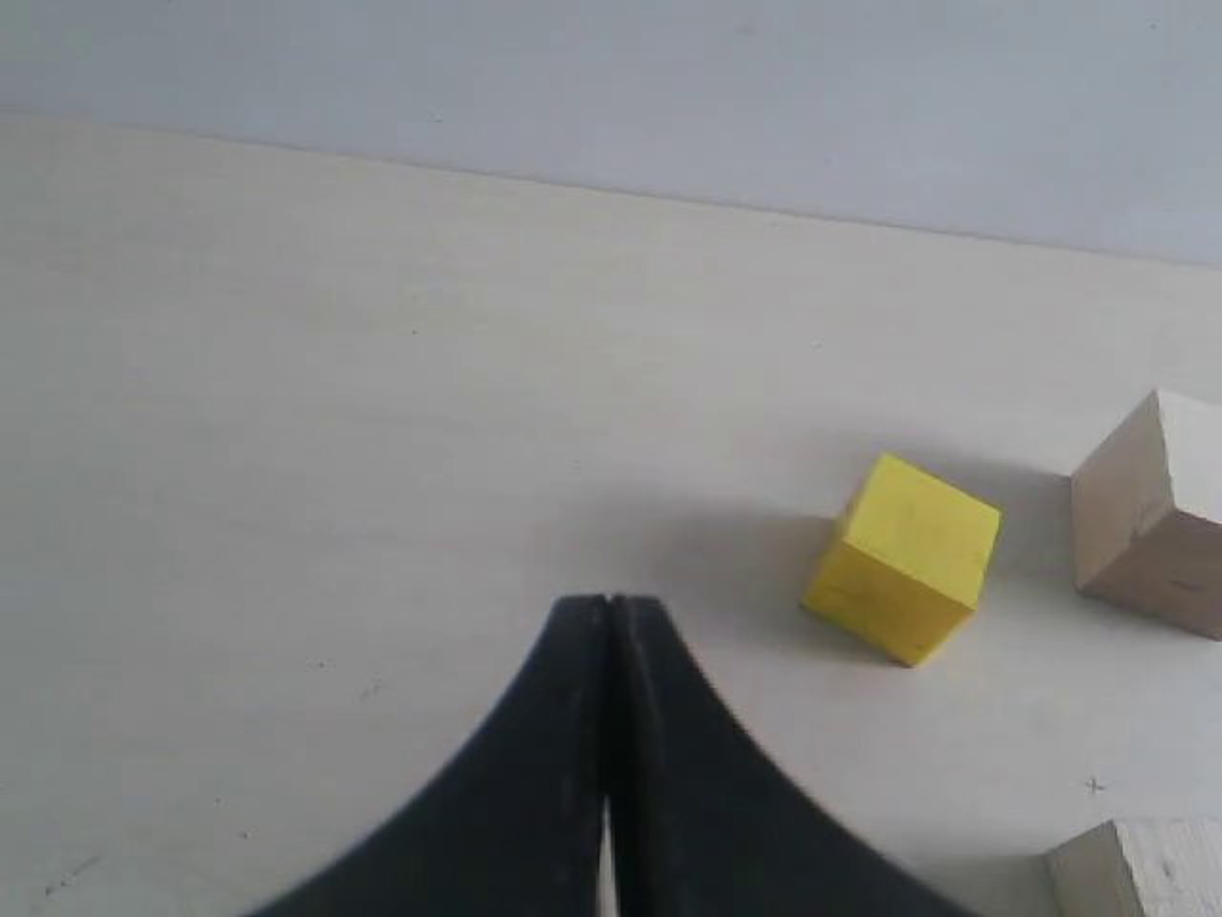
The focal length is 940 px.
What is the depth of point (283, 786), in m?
0.36
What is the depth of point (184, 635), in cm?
39.2
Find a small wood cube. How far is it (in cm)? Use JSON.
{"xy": [1148, 491], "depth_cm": 45.2}
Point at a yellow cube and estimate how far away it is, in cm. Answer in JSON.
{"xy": [898, 577], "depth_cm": 40.9}
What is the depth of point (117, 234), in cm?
52.6
